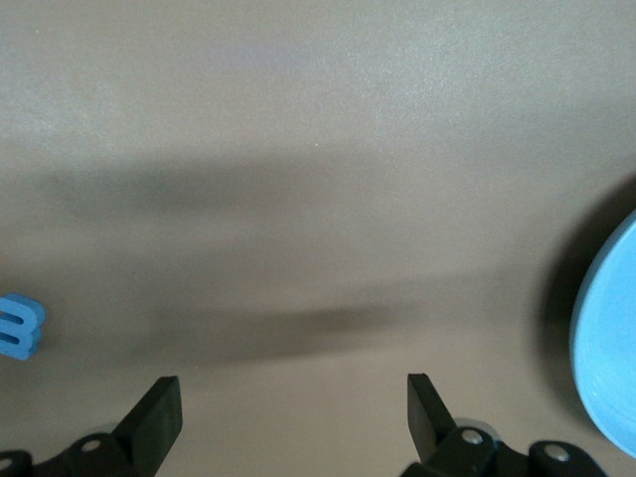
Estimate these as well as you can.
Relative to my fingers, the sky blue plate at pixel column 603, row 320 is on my right.
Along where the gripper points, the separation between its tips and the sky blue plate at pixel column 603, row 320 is 5 cm.
